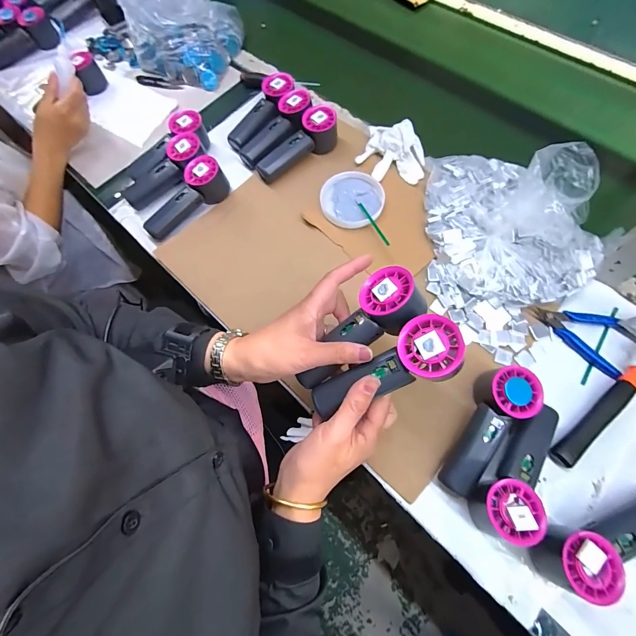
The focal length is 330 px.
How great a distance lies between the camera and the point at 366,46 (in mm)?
727

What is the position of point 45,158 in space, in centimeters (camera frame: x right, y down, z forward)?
(-51.8, -30.4, 62.5)

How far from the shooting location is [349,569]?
3.173 ft

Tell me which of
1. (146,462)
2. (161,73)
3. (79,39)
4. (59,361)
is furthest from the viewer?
(79,39)

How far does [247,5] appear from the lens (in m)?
0.76

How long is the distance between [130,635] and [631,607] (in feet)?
1.55

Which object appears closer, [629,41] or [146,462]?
[146,462]

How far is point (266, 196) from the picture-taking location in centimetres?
55.1

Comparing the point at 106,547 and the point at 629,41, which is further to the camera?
the point at 629,41

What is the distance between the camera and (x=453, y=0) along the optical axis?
749mm

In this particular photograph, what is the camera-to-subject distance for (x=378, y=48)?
72.1 centimetres

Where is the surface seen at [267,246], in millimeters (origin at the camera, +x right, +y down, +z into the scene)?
(-82, -116, 535)

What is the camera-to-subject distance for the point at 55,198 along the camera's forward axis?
67.9cm

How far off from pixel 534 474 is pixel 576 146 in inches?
14.76

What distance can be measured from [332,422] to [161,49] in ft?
2.73

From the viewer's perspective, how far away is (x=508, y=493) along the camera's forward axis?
1.105 feet

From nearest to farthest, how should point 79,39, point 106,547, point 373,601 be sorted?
point 106,547
point 79,39
point 373,601

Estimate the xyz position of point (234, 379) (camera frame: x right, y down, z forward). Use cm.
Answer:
(-8.6, 6.3, 33.8)

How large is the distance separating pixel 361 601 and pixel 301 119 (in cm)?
121.1

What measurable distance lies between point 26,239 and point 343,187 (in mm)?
562

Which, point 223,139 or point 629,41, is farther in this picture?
point 629,41

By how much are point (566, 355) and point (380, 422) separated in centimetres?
29.2

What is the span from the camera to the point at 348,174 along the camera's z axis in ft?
1.79
